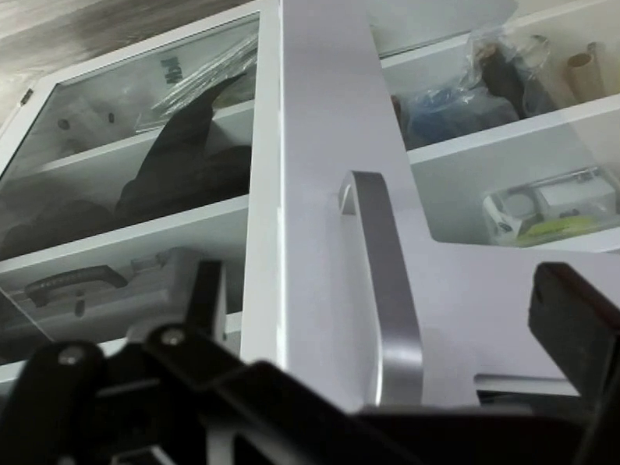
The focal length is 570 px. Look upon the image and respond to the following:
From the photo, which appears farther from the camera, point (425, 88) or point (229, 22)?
point (229, 22)

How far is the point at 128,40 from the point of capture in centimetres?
132.9

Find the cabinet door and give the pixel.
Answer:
(472,309)

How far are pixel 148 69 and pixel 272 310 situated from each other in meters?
0.869

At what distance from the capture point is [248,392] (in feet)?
0.298

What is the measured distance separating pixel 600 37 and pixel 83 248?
2.781 ft

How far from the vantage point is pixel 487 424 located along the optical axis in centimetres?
9.6

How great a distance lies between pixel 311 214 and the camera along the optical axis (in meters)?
0.246

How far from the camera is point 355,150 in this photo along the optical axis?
0.938 feet

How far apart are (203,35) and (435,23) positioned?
482mm

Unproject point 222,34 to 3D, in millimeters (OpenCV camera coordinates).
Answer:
(-182, -409, 1168)

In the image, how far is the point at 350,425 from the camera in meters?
0.085

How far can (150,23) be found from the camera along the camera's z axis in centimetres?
130.5

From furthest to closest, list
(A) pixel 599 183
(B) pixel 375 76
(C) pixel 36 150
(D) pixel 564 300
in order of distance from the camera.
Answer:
(C) pixel 36 150 → (A) pixel 599 183 → (B) pixel 375 76 → (D) pixel 564 300

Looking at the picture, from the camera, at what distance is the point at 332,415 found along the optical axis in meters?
0.087

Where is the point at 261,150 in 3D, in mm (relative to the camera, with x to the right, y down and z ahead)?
(-64, -108, 744)

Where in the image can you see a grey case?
(146, 296)

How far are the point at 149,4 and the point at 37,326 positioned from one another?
81.3 cm

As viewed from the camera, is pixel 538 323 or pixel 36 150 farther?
pixel 36 150
